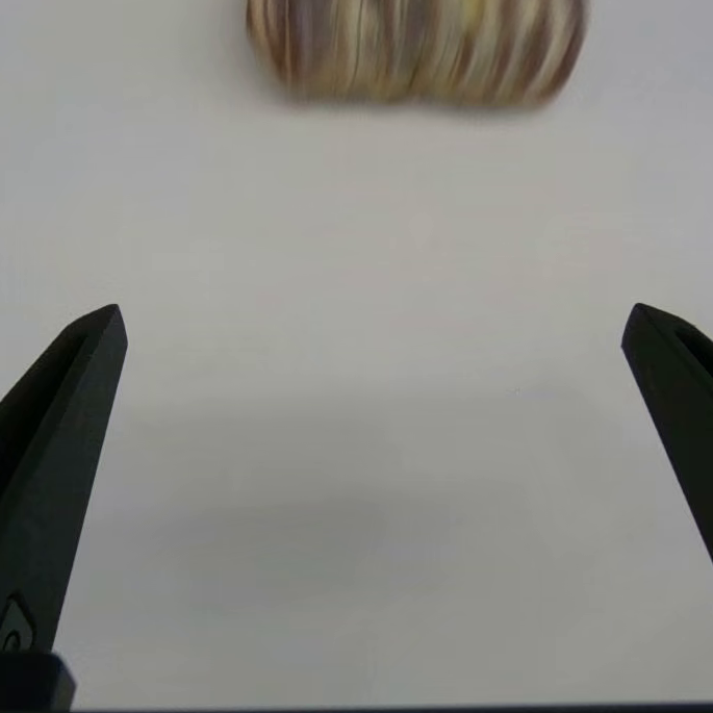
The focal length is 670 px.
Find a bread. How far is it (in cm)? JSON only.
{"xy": [415, 36], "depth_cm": 28.5}
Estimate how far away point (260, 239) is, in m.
0.319
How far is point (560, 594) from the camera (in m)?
0.337
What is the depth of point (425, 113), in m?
0.329
